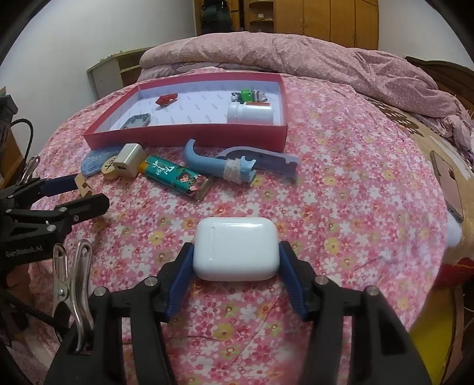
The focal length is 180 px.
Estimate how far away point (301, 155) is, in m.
0.173
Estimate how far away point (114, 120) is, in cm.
24.6
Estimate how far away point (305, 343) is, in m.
0.081
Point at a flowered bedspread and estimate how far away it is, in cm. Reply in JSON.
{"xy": [341, 183], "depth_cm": 14.7}
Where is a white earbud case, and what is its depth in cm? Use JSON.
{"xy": [236, 248], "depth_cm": 10.6}
